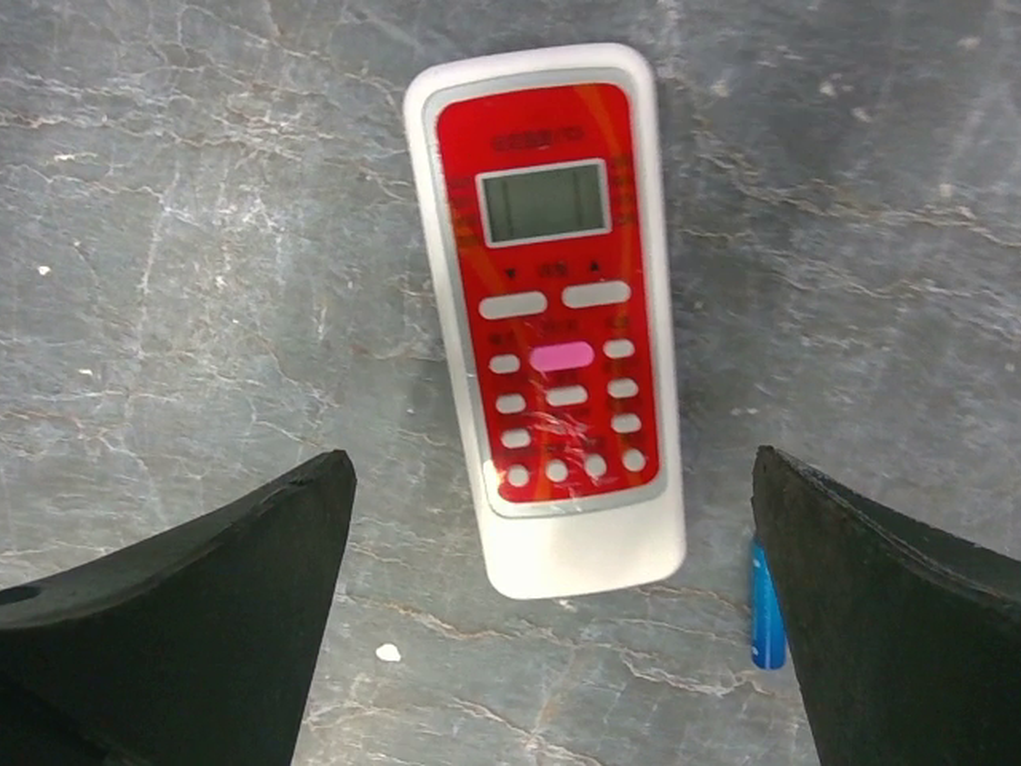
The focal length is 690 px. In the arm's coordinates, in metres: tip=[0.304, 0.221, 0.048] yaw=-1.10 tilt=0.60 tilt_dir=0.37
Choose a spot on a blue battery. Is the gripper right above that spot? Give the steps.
Blue battery: at (764, 626)
Spot straight below the gripper: (545, 435)
Gap right in the picture ≈ 0.066 m
Gap up in the picture ≈ -0.068 m
Picture right, in the arm's axes = (cos(yaw), sin(yaw)) = (cos(-1.10), sin(-1.10)) = (0.454, -0.891)
Picture up, in the arm's axes = (-sin(yaw), cos(yaw)) = (0.891, 0.454)
Move = gap right × picture right + gap up × picture up = 0.066 × (0.454, -0.891) + (-0.068) × (0.891, 0.454) = (-0.031, -0.090) m
Target = tip + move = (0.304, 0.221) + (-0.031, -0.090) = (0.273, 0.131) m
Distance to move = √((-0.031)² + (-0.090)²) = 0.095 m
Lined up (within 0.02 m)? 0.095 ≥ 0.02, so no
